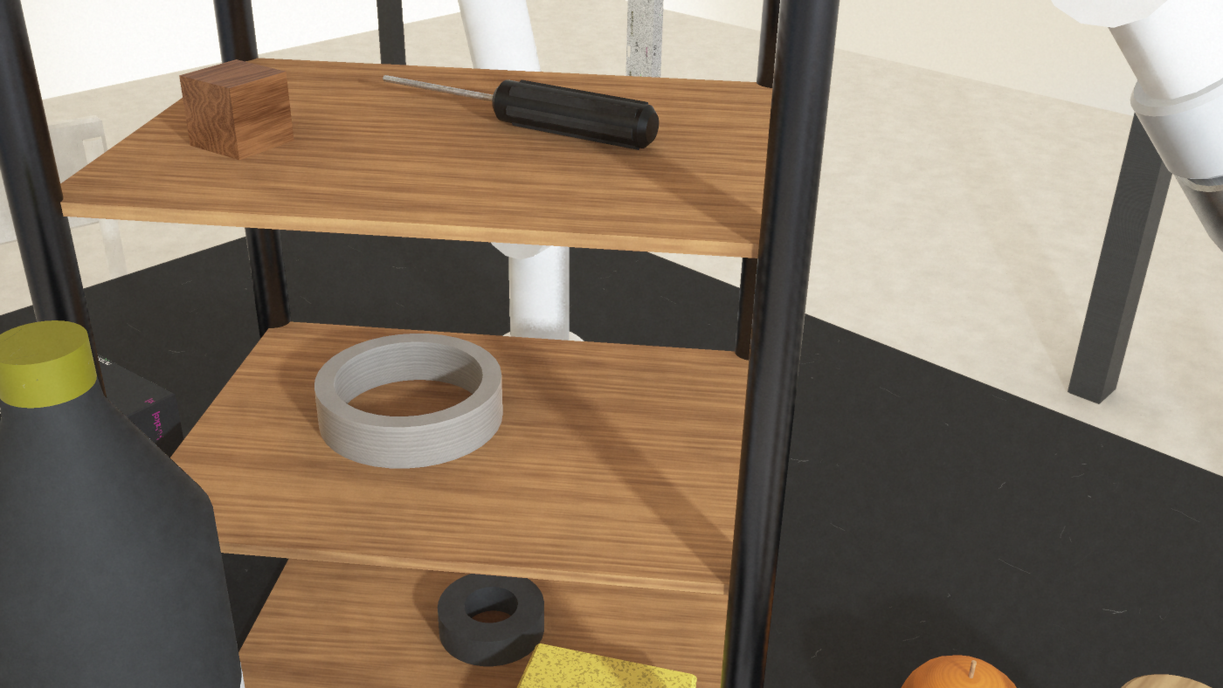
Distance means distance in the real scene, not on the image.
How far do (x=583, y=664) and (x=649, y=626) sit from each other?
0.266ft

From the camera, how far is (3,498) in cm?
38.5

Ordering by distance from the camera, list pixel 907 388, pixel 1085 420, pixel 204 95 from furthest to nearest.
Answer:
pixel 1085 420
pixel 907 388
pixel 204 95

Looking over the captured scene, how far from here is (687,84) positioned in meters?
0.609

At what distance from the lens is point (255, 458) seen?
0.586 meters

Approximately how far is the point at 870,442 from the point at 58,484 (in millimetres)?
650

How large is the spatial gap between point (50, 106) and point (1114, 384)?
3934 mm

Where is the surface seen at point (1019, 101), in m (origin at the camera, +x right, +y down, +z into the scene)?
(1.683, -0.999, 4.883)

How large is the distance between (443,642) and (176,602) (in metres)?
0.306

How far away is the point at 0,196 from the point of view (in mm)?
1794

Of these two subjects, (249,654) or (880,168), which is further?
(880,168)

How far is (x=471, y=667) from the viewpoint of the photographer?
685 mm

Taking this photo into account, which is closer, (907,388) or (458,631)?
(458,631)

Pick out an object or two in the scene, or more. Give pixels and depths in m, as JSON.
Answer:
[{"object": "screwdriver", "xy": [563, 111], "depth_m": 0.522}, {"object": "block", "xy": [237, 108], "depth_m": 0.490}]

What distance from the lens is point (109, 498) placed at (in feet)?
1.285

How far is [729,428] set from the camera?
61.9 centimetres

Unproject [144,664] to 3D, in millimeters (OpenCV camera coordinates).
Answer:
(-160, 110, 407)

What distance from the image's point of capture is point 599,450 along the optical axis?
59.8cm
